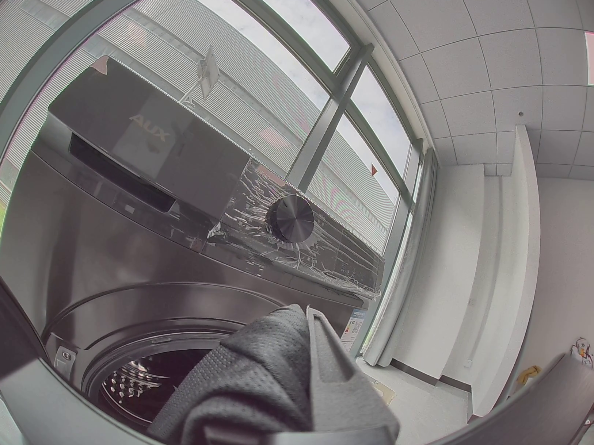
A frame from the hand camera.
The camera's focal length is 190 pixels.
Seen in the photo, is the washing machine seen at (148, 239) positioned left or right of the round knob seen at (289, 218)? -> left
versus the round knob seen at (289, 218), is the washing machine seen at (148, 239) farther or closer in camera depth? -> closer
Would the round knob seen at (289, 218) turn out narrow enough for fingers spreading to 10 cm? Reply YES or NO. -> YES
